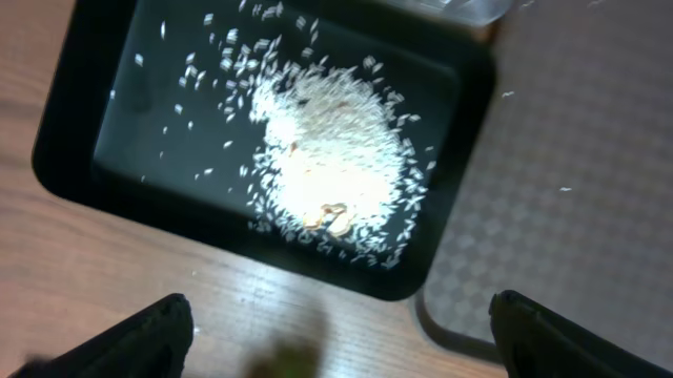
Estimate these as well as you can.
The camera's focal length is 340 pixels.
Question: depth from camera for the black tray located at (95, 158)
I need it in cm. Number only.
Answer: 26

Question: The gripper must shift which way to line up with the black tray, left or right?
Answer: left

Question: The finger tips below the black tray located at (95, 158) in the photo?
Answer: yes

